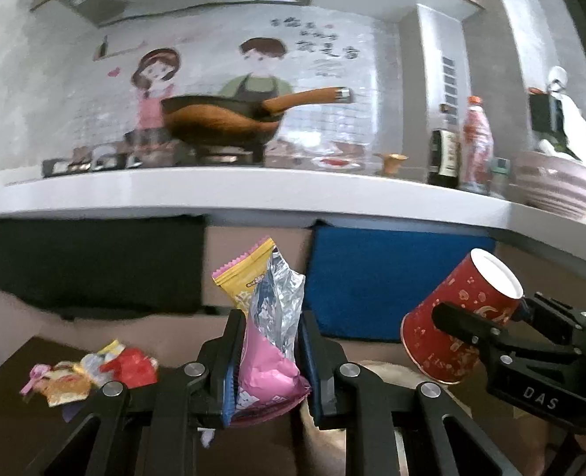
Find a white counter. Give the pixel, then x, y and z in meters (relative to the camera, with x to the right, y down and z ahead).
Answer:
(225,191), at (-0.087, -0.060, 0.339)

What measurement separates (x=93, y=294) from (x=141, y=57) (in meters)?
0.91

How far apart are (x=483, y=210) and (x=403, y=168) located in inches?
22.53

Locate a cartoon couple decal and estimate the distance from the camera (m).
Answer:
(237,87), 0.823 m

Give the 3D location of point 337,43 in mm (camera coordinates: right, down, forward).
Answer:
(181, -721, 807)

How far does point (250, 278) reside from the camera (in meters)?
0.13

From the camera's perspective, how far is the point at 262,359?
85 millimetres

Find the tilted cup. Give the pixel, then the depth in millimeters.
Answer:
[458,289], 149 millimeters

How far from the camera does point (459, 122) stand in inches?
25.84

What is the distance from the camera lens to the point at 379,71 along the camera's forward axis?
0.85 m

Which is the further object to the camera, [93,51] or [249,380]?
[93,51]

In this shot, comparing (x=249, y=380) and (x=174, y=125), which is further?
(x=174, y=125)

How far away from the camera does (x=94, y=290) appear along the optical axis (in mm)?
352

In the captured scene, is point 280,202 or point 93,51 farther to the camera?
point 93,51

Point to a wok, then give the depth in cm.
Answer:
(225,121), 49.2 cm

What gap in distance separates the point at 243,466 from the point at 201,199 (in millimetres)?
361

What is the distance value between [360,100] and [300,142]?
282 mm

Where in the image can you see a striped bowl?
[555,186]

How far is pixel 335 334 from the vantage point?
1.404 ft

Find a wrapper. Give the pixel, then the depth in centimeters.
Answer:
[269, 323], 10.1 centimeters

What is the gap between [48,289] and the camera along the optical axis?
1.100 feet

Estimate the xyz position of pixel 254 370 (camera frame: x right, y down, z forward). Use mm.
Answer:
(-12, 44, 82)

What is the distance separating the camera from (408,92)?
2.708ft
